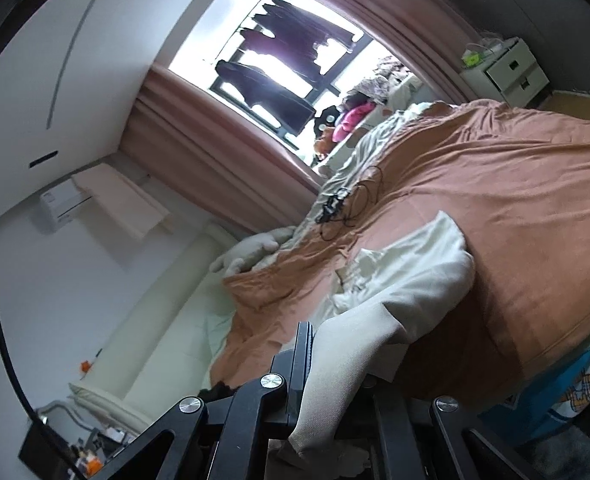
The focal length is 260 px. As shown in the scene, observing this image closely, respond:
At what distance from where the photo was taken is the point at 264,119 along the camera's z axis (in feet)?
7.529

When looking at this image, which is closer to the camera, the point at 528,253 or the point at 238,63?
the point at 528,253

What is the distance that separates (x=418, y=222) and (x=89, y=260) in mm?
2008

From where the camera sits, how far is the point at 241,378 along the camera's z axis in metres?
1.058

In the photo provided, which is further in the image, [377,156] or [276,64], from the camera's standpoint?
[276,64]

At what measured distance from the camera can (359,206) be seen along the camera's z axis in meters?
1.106

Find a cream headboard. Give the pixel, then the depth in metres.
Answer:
(158, 310), 1.547 metres

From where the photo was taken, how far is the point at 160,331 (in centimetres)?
144.4

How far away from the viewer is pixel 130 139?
207.2 centimetres

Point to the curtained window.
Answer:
[291, 66]

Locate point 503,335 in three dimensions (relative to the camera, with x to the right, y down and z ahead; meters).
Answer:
(0.268, 0.118, 0.249)

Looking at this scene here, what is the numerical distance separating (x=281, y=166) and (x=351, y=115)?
68.5cm

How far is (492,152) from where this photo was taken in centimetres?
52.6

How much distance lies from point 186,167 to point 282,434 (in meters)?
2.374

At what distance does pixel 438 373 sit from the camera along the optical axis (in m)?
0.298

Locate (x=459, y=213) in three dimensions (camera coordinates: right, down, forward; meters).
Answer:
(0.367, -0.068, 0.518)

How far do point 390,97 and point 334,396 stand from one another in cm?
203.5

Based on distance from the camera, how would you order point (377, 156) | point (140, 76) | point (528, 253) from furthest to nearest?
point (140, 76) > point (377, 156) > point (528, 253)

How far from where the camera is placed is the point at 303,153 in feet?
8.874

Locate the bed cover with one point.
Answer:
(526, 207)
